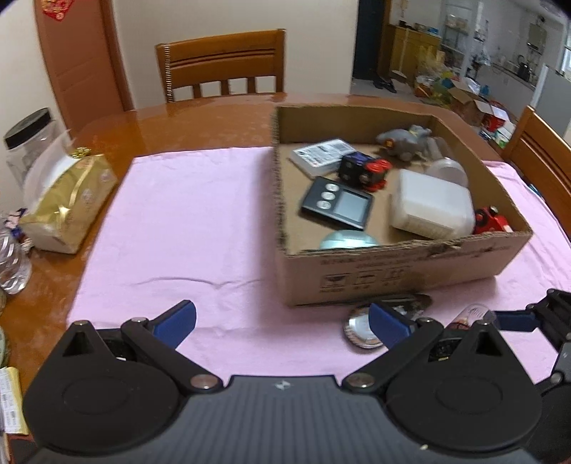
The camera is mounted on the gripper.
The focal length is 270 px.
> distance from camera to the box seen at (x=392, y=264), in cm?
It's about 17.6 cm away.
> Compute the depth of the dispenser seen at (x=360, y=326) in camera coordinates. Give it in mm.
It's 197 mm away.
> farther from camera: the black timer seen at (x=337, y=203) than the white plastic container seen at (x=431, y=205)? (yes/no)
yes
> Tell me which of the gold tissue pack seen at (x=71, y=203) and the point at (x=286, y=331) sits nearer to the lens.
The point at (x=286, y=331) is nearer the lens.
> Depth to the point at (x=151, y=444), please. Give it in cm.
3.6 cm or so.
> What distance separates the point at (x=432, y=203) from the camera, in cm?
It's roughly 22.3 cm from the lens.
